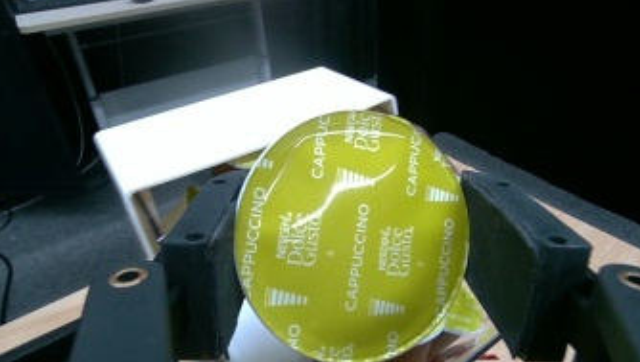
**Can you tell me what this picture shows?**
A dark gripper holds a round, yellow-green-topped coffee capsule up close, with a white table or stand and a dark room behind it.

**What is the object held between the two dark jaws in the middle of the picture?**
It is a Nescafé Dolce Gusto cappuccino coffee capsule with a yellow-green lid.

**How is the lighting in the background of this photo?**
Rather dim, with very dark areas.

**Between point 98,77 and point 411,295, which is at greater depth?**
point 98,77

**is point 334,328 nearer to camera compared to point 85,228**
yes

